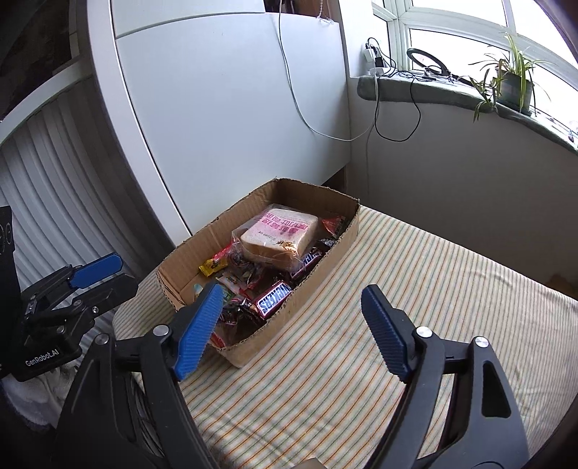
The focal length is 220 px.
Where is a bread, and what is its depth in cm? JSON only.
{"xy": [280, 238], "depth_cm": 26.8}
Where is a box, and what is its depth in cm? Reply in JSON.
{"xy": [177, 274], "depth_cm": 28.7}
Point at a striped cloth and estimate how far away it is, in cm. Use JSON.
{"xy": [320, 394], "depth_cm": 17.7}
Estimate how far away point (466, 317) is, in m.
0.20
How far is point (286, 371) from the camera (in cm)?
20.1
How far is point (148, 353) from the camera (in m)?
0.06
